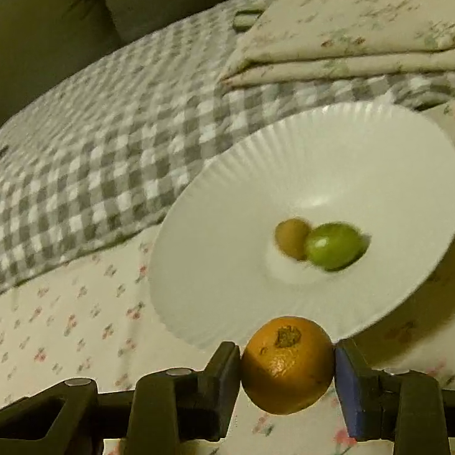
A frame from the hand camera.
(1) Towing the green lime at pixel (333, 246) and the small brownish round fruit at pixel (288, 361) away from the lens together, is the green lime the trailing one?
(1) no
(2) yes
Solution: 1
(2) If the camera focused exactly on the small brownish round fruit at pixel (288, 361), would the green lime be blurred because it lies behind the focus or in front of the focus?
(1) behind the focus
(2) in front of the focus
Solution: 1
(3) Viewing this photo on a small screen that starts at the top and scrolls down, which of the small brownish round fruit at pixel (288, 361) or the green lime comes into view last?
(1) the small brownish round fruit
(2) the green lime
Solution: 1
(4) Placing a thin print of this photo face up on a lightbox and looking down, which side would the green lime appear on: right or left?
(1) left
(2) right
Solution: 2
